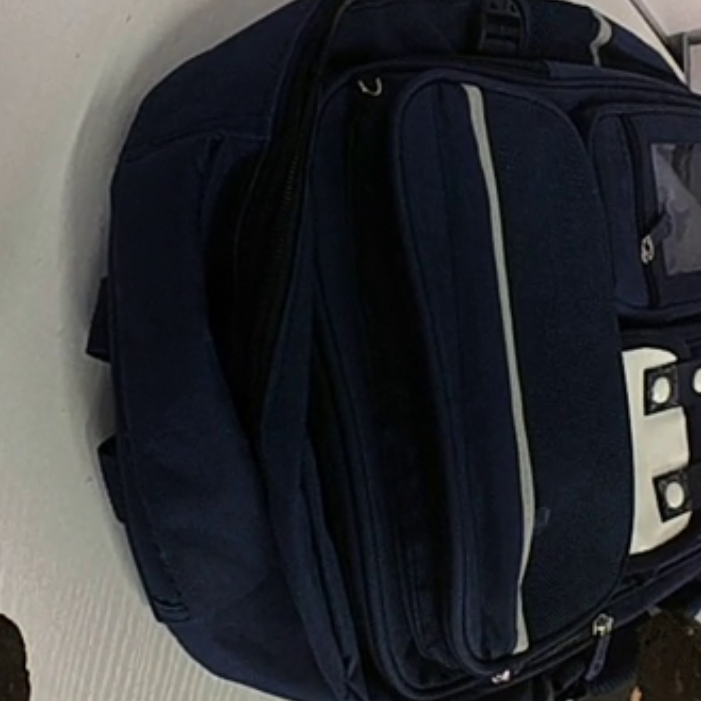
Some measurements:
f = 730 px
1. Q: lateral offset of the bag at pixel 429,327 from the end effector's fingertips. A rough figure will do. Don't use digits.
right twenty-seven millimetres
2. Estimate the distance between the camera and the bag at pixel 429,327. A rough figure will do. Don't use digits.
two hundred thirty millimetres
